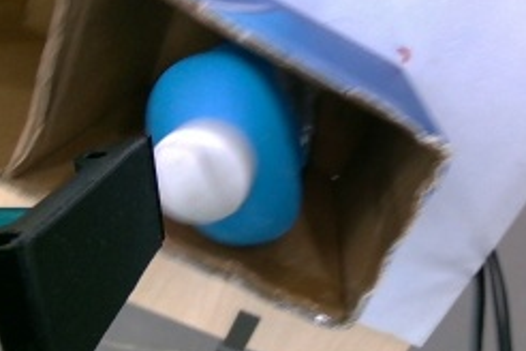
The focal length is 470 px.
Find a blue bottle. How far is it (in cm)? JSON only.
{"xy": [227, 159], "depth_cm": 14.4}
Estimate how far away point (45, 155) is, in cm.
19.5
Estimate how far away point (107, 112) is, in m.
0.26
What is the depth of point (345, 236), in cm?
26.3
